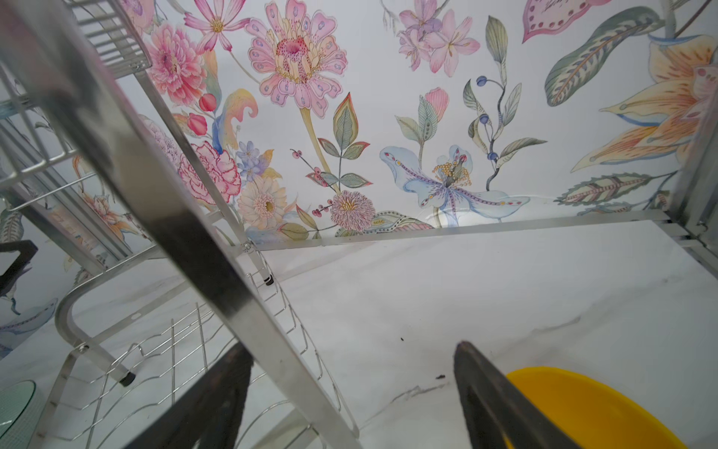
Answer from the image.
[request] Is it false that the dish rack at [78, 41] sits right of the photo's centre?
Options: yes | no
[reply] yes
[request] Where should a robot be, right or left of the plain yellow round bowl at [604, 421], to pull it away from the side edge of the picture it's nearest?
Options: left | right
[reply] left
